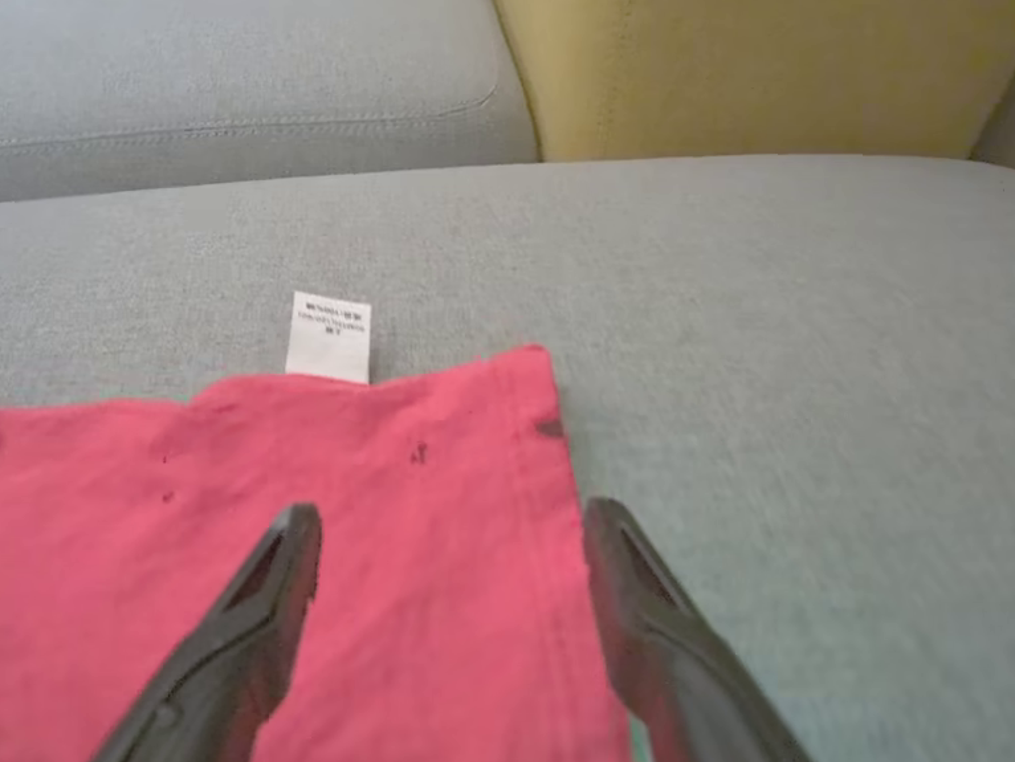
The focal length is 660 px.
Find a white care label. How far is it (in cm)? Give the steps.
Location: (329, 322)
Opposite edges: (290, 331), (369, 343)
Apparent size = √((369 − 290)² + (343 − 331)²) = 80 px
True size ≈ 2.7 cm
Depth = focal length × true size / apparent size = 660 × 2.7 / 80 = 22.3 cm
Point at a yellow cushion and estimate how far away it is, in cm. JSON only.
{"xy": [706, 44], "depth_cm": 38.3}
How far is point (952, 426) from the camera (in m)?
0.203
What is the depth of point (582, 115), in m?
0.444
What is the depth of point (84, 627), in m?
0.165
